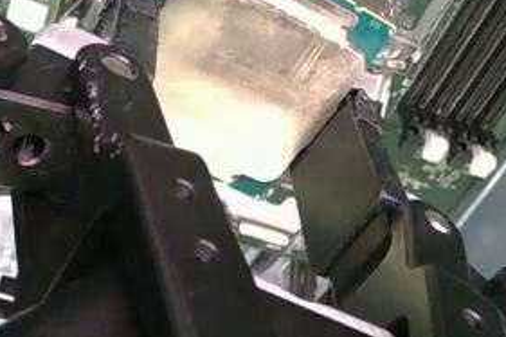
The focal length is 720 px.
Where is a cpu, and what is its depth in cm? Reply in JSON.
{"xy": [253, 40], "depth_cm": 14.0}
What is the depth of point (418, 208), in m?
0.120
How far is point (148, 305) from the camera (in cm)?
7.2
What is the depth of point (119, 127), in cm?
9.6
